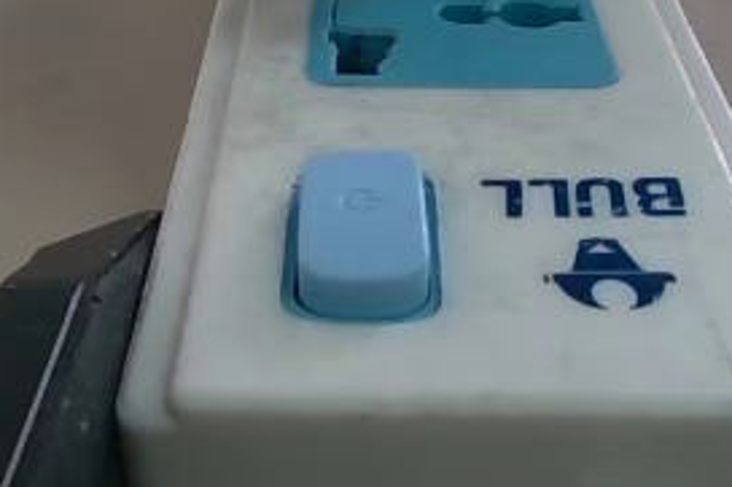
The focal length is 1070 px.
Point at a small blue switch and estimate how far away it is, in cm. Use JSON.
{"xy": [364, 227], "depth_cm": 8.8}
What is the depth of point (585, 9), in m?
0.127
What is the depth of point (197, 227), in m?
0.095
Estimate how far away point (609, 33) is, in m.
0.123
